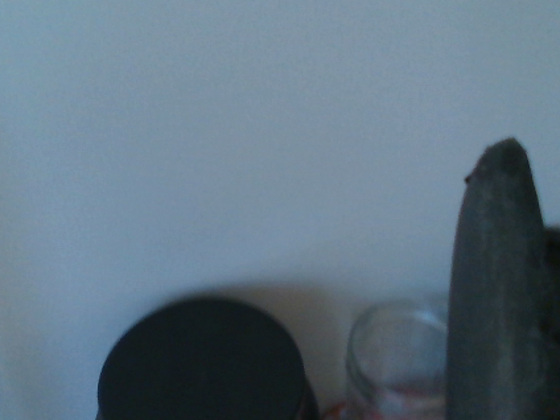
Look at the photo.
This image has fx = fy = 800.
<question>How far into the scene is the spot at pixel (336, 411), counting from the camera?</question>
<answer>58.8 cm.</answer>
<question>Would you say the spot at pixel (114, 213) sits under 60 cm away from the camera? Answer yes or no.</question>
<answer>Yes.</answer>
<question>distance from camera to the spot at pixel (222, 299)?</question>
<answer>47.9 cm.</answer>
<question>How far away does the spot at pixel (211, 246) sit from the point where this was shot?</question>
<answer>47.9 cm.</answer>
